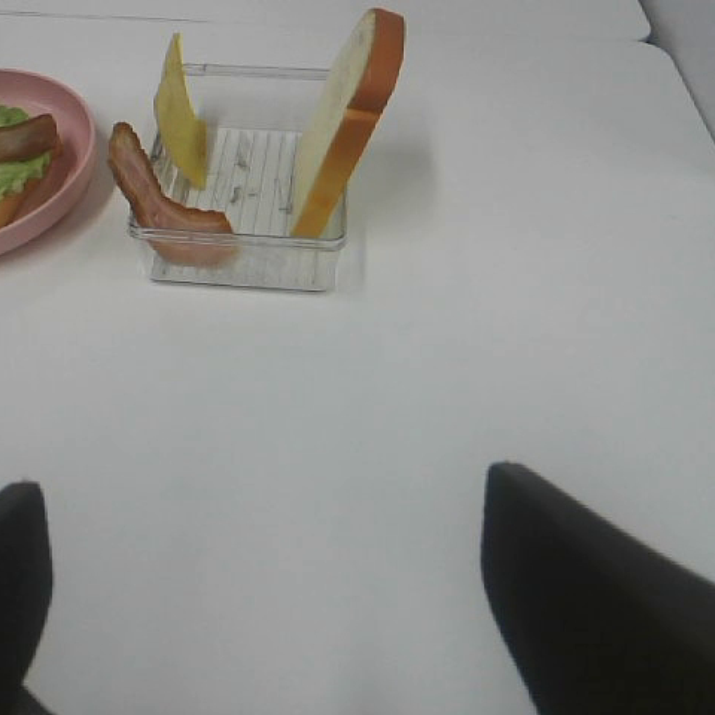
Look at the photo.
| lateral and vertical TCP move to the bread at (362, 78) | 67 mm to the right and 55 mm up |
| range to the bread at (362, 78) | 417 mm |
